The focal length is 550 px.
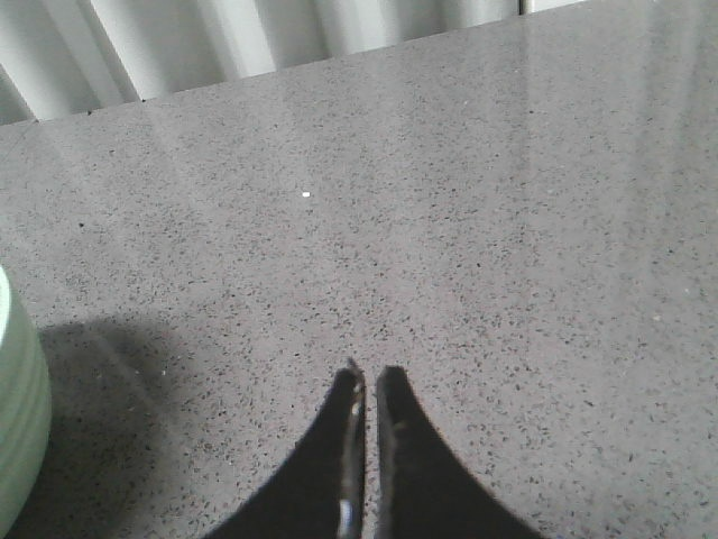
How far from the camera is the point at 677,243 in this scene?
12.20 inches

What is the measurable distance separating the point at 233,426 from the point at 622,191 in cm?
27.2

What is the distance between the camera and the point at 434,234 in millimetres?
357

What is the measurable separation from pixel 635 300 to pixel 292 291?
0.637ft

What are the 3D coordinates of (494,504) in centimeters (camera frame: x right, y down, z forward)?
(1.6, 3.0, 6.7)

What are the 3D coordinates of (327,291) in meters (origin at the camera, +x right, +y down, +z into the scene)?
(-0.022, 0.021, 0.337)

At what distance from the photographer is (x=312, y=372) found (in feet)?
0.965

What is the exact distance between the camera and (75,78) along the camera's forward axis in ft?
2.081

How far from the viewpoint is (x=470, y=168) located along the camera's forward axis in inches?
15.86

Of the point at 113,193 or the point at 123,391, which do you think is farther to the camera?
the point at 113,193

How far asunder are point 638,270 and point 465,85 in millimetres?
263

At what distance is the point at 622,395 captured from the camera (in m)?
0.249

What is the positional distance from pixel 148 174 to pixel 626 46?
440 mm

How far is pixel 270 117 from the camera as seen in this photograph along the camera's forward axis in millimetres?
532

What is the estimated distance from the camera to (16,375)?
0.228m

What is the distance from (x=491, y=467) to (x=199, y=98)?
0.506 m

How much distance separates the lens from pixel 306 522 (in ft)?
0.212

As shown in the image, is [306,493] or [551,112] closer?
[306,493]

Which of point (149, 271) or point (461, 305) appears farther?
point (149, 271)

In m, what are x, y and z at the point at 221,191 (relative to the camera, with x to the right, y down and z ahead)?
(-0.116, -0.054, 0.449)

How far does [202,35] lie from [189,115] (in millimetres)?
105

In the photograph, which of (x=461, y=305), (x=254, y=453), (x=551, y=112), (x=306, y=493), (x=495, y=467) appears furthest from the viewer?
(x=551, y=112)

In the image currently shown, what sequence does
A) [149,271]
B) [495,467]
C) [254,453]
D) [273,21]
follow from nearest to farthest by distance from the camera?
[495,467], [254,453], [149,271], [273,21]
